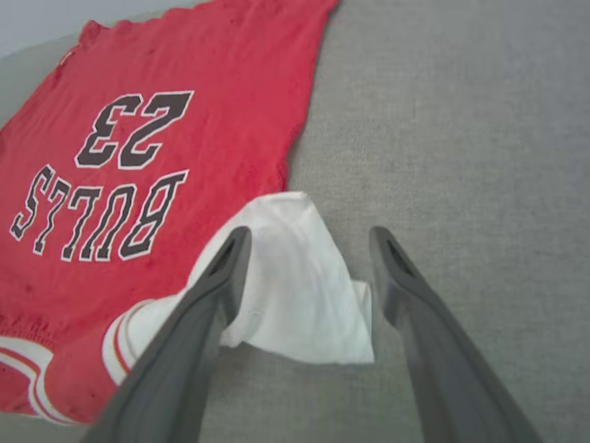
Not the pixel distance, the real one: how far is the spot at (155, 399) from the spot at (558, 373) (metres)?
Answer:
0.165m
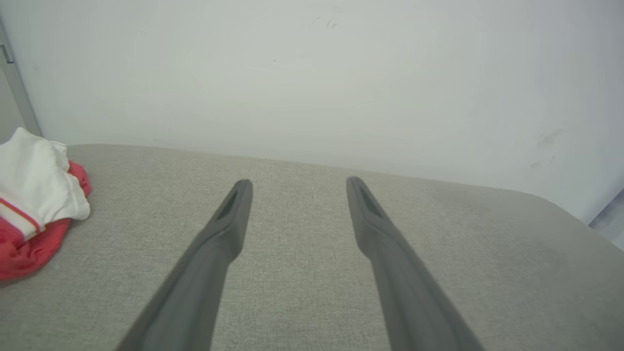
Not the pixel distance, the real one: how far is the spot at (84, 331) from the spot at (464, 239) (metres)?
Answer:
0.434m
